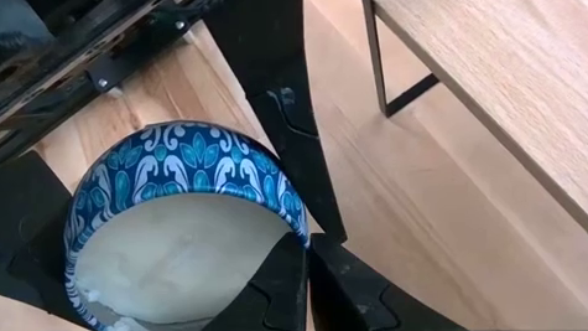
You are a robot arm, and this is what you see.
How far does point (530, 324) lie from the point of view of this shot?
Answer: 28.5 centimetres
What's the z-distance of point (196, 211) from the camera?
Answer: 10.3 centimetres
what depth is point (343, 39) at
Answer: 40.3 centimetres
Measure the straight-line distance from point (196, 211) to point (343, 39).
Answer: 33.7 centimetres
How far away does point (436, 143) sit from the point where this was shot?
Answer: 34.5 centimetres
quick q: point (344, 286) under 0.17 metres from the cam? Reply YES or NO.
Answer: YES
